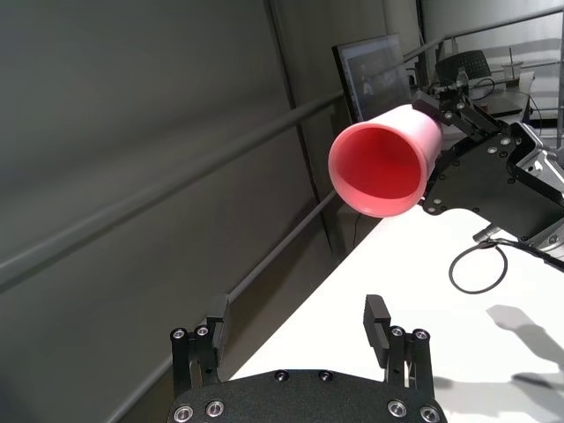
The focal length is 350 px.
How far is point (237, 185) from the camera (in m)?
1.19
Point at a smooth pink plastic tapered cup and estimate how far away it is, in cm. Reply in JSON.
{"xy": [385, 161], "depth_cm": 27.4}
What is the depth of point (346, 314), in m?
0.56
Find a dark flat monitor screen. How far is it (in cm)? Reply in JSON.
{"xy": [374, 74], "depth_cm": 116.6}
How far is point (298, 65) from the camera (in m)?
1.48
